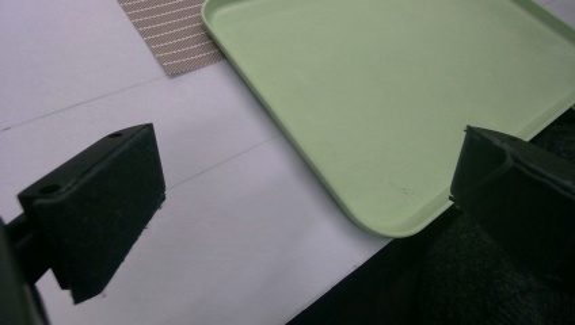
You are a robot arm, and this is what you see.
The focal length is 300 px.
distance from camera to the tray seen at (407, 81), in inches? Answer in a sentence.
The camera sees the tray seen at (407, 81) at a depth of 10.7 in.
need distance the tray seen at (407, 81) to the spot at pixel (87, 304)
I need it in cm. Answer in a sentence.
The distance from the tray seen at (407, 81) to the spot at pixel (87, 304) is 28.7 cm.
